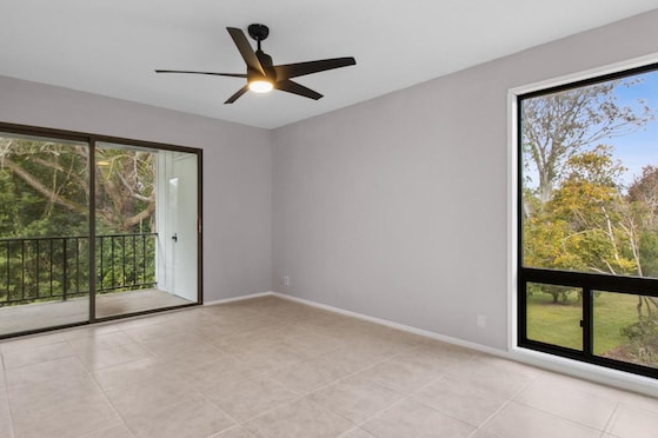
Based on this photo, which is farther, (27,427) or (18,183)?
(18,183)

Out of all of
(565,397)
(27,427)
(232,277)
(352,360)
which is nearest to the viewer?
(27,427)

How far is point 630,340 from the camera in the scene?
110 inches

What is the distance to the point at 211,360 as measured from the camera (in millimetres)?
3142

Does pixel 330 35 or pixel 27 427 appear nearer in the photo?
pixel 27 427

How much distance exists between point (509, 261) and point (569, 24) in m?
1.91

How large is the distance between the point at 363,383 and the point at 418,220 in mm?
1838

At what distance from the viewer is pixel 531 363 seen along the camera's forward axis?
3.14m

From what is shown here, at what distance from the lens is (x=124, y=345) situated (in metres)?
3.49

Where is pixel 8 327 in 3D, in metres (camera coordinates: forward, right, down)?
(3.88, -3.53, 1.20)

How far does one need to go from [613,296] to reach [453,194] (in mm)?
1478

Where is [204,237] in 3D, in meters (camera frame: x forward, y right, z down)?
(5.11, -1.78, 0.26)

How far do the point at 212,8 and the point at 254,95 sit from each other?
178cm

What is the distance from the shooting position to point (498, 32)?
2883 mm

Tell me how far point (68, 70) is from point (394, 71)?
318cm

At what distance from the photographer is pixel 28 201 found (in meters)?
4.05

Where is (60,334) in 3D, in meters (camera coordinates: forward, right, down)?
(3.77, -2.86, 1.23)

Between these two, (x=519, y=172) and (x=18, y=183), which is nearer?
(x=519, y=172)

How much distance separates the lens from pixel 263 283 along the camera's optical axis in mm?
5794

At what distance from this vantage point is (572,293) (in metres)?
3.07

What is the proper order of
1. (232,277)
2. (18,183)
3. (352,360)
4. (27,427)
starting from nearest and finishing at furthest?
(27,427) < (352,360) < (18,183) < (232,277)

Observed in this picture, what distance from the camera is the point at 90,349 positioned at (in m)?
3.38

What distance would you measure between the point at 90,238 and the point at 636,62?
546cm
